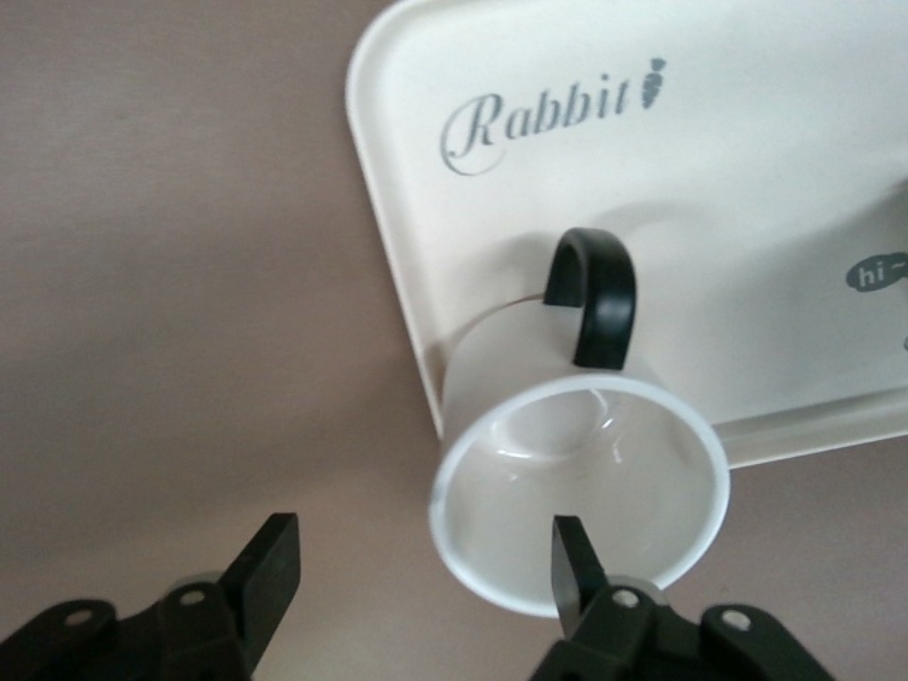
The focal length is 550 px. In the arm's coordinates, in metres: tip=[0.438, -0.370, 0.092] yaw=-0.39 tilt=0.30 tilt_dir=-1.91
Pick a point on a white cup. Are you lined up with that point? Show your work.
White cup: pixel (579, 491)
Going straight down, the gripper lands at: (425, 528)
Gap right in the picture ~ 0.066 m
Gap up in the picture ~ -0.035 m (as if seen from straight overhead; perspective puts the point's pixel above the landing spot)
Picture right, in the arm's axes = (cos(yaw), sin(yaw)) = (cos(-0.39), sin(-0.39)) = (0.925, -0.380)
Picture up, in the arm's axes = (-sin(yaw), cos(yaw)) = (0.380, 0.925)
Move = gap right * picture right + gap up * picture up = 0.066 * (0.925, -0.380) + (-0.035) * (0.380, 0.925) = (0.048, -0.057) m
New position = tip + move = (0.438, -0.370) + (0.048, -0.057) = (0.486, -0.427) m
Length of the move = sqrt(0.048**2 + (-0.057)**2) = 0.075 m
Lined up (within 0.02 m)? 0.075 >= 0.02, so no
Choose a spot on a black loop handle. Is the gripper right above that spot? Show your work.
Black loop handle: pixel (599, 295)
Going straight down, the gripper lands at: (425, 528)
Gap right in the picture ~ 0.052 m
Gap up in the picture ~ 0.072 m
Picture right, in the arm's axes = (cos(yaw), sin(yaw)) = (cos(-0.39), sin(-0.39)) = (0.925, -0.380)
Picture up, in the arm's axes = (-sin(yaw), cos(yaw)) = (0.380, 0.925)
Move = gap right * picture right + gap up * picture up = 0.052 * (0.925, -0.380) + 0.072 * (0.380, 0.925) = (0.075, 0.047) m
New position = tip + move = (0.438, -0.370) + (0.075, 0.047) = (0.513, -0.323) m
Length of the move = sqrt(0.075**2 + 0.047**2) = 0.089 m
Lined up (within 0.02 m)? 0.089 >= 0.02, so no
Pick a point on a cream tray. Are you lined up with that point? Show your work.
Cream tray: pixel (738, 158)
Going straight down, the gripper lands at: (425, 528)
Gap right in the picture ~ 0.123 m
Gap up in the picture ~ 0.106 m
Picture right, in the arm's axes = (cos(yaw), sin(yaw)) = (cos(-0.39), sin(-0.39)) = (0.925, -0.380)
Picture up, in the arm's axes = (-sin(yaw), cos(yaw)) = (0.380, 0.925)
Move = gap right * picture right + gap up * picture up = 0.123 * (0.925, -0.380) + 0.106 * (0.380, 0.925) = (0.154, 0.051) m
New position = tip + move = (0.438, -0.370) + (0.154, 0.051) = (0.592, -0.319) m
Length of the move = sqrt(0.154**2 + 0.051**2) = 0.162 m
Lined up (within 0.02 m)? 0.162 >= 0.02, so no
